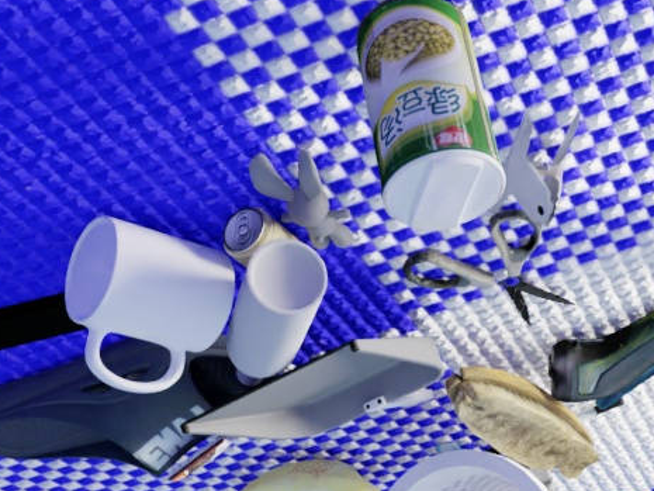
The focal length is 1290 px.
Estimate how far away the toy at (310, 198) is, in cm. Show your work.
Opposite edges: (258, 153), (323, 249)
Real size across the line of sight ≈ 7.7 cm
Apparent size = √((323 − 258)² + (249 − 153)²) = 116 px
Depth = focal length × real size ÷ apparent size = 1290 × 7.7 ÷ 116 = 85.6 cm
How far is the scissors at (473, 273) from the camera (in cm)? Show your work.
Opposite edges: (411, 284), (538, 227)
Real size across the line of sight ≈ 10.6 cm
Apparent size = √((538 − 411)² + (284 − 227)²) = 139 px
Depth = focal length × real size ÷ apparent size = 1290 × 10.6 ÷ 139 = 98.4 cm
